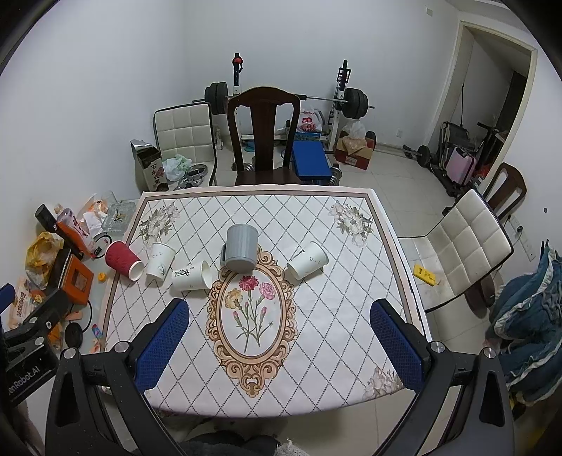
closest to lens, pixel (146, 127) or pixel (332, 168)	pixel (146, 127)
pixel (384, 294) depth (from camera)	0.54 metres
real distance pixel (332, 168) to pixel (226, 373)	1.92 metres
